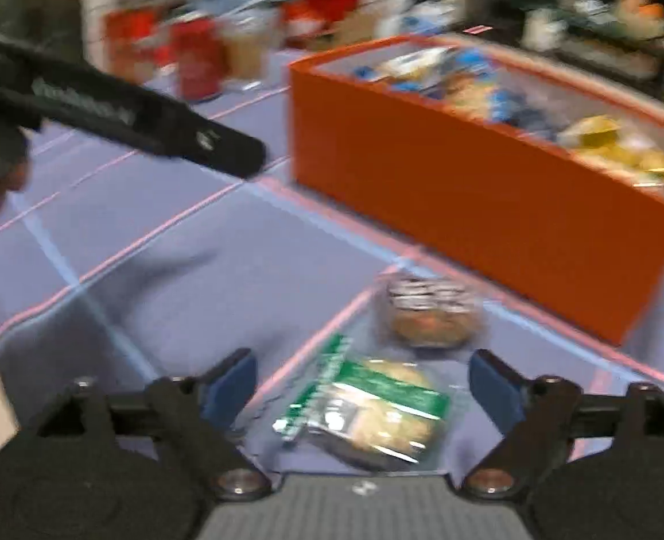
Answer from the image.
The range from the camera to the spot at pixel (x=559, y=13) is 46.6 in.
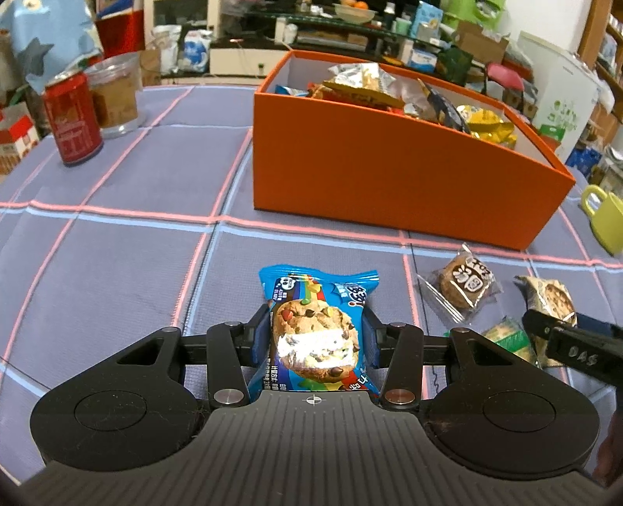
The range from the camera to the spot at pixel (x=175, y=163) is 10.8 in.
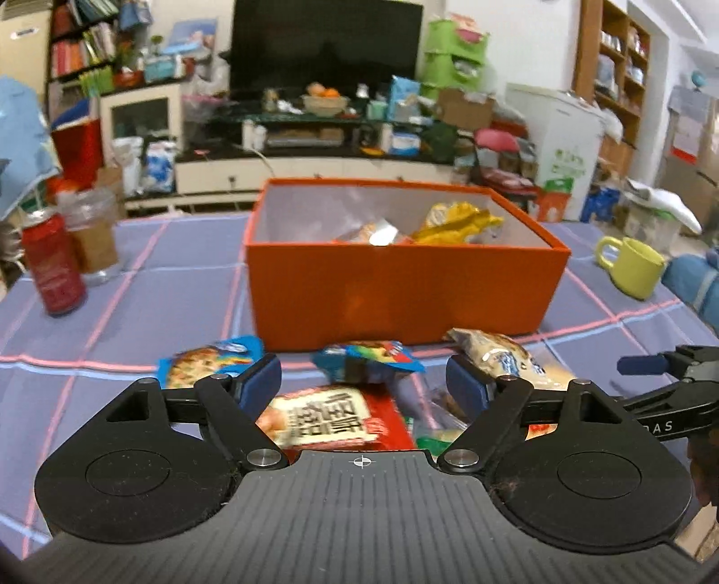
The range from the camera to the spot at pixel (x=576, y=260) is 20.0 in.
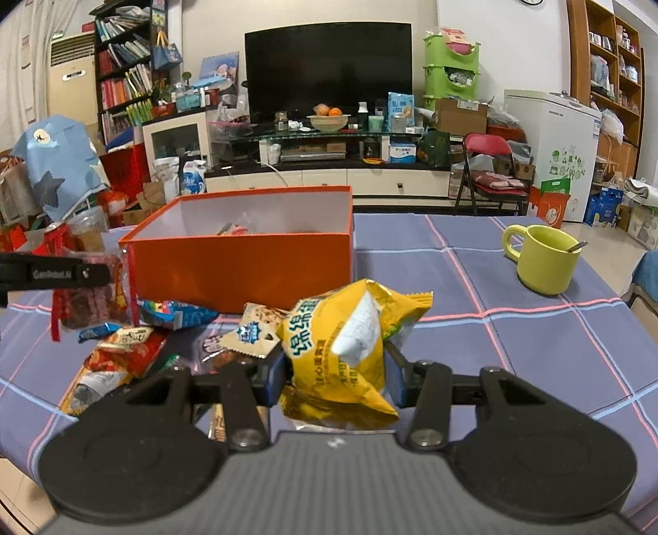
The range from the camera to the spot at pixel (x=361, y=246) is 19.3 in.
